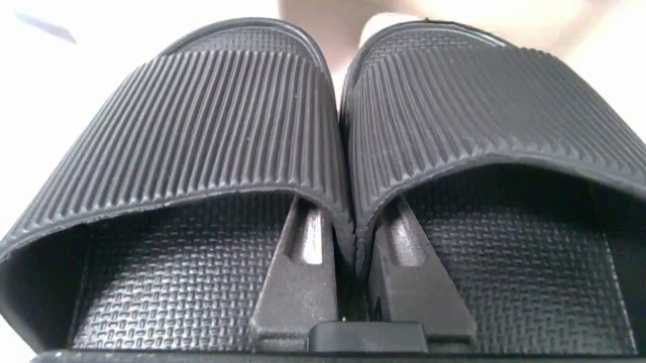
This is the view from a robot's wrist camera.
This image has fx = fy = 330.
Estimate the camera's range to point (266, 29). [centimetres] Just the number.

14.9

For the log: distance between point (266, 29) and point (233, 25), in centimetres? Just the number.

1.5

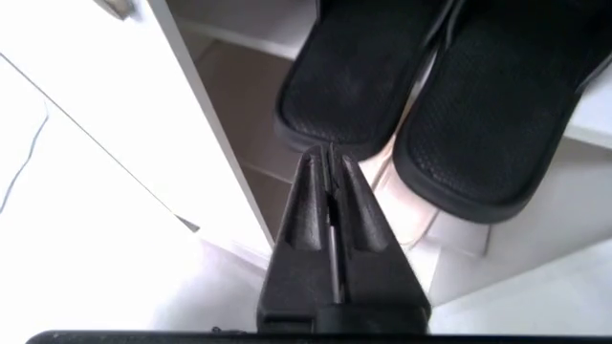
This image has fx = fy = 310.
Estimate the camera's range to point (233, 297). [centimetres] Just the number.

73.1

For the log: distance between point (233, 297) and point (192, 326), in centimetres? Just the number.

11.6

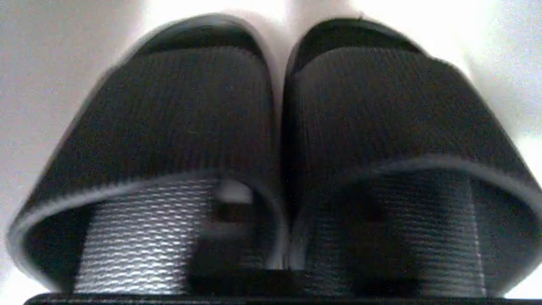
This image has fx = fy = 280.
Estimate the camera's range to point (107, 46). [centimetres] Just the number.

23.4

